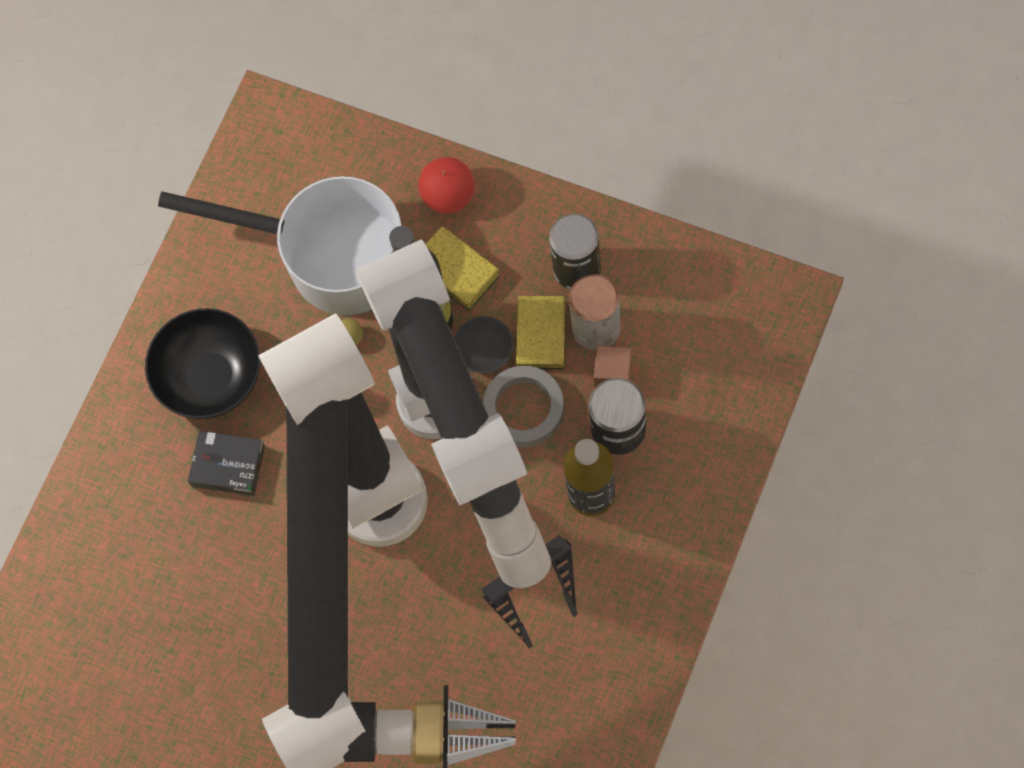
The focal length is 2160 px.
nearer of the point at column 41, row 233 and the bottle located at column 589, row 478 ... The bottle located at column 589, row 478
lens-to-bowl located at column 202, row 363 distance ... 299 cm
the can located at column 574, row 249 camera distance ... 288 cm
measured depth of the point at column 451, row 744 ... 267 cm
